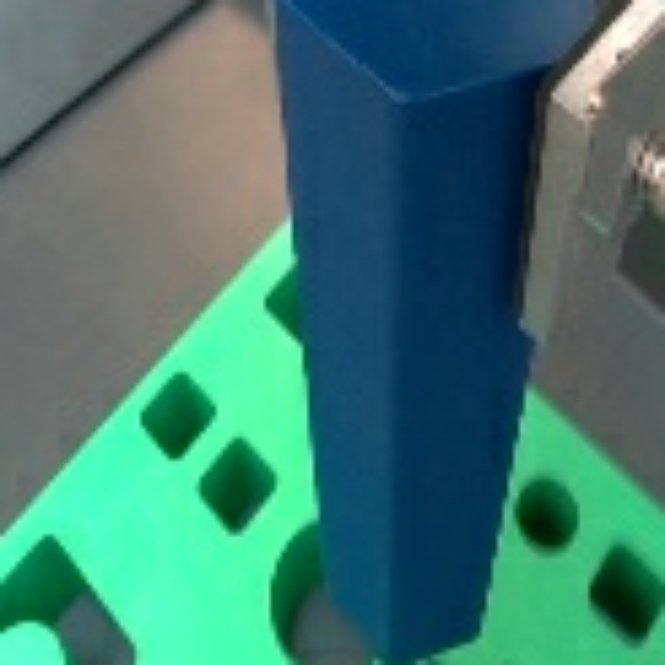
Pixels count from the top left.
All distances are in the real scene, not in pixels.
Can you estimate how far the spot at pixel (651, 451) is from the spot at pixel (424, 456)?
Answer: 279 mm
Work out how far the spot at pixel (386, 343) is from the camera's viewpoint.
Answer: 142 mm
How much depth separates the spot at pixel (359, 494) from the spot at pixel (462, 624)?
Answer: 46 mm
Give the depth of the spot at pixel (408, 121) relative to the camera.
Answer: 110 mm
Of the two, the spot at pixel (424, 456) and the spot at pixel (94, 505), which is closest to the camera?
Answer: The spot at pixel (424, 456)
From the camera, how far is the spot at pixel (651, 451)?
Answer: 406 mm
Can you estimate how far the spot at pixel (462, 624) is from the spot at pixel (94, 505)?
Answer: 188 mm
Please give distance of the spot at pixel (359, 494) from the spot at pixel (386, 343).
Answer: 48 mm
